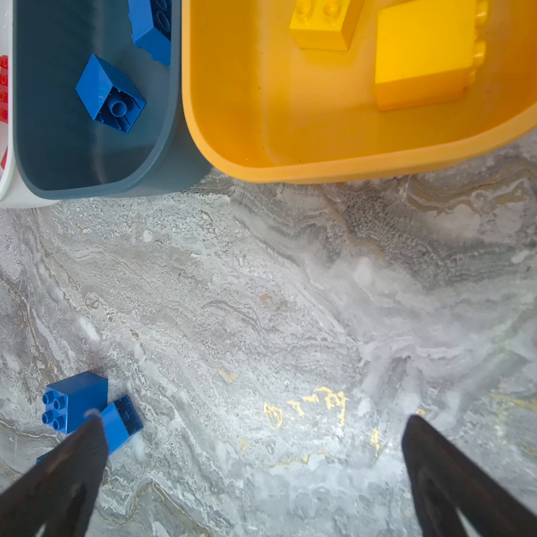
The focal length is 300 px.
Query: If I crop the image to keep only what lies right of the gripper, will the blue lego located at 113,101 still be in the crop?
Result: no
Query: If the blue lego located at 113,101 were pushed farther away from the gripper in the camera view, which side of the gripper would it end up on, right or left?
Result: left
